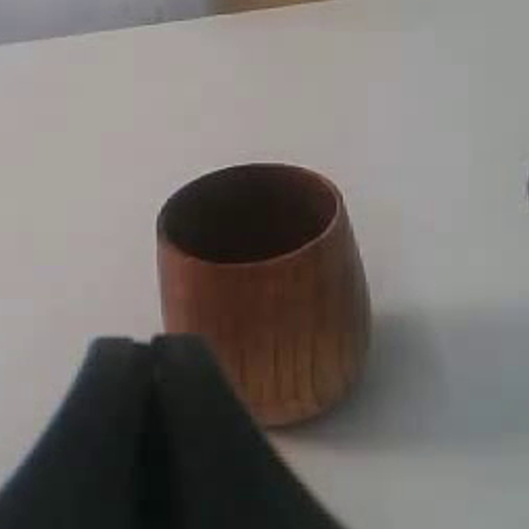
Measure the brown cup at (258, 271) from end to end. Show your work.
Physical span ≈ 9.2 cm
Edge pixels: (237, 165), (289, 424)
Span in the image = sqrt((289 - 237)^2 + (424 - 165)^2) = 264 px
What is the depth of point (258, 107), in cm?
59.4
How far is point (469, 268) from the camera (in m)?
0.431
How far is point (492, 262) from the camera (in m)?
0.431
